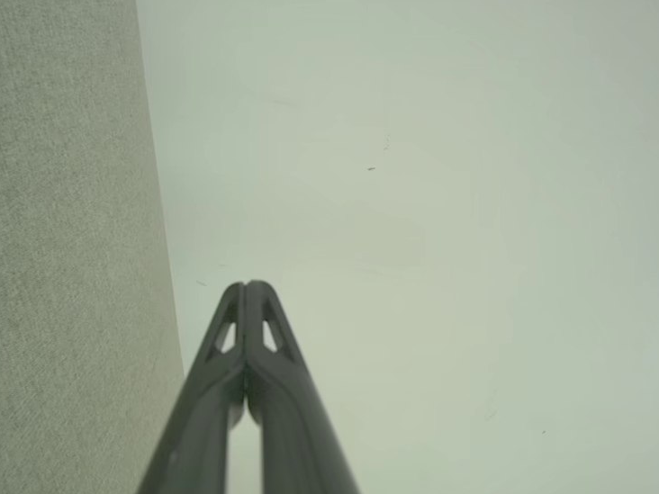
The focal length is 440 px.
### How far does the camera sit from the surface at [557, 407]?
668 millimeters

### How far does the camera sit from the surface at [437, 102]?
527 millimeters

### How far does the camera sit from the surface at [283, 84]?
523 millimeters

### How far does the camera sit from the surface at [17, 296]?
204 millimeters

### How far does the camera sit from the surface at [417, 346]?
621 millimeters

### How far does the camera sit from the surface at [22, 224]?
211 millimeters

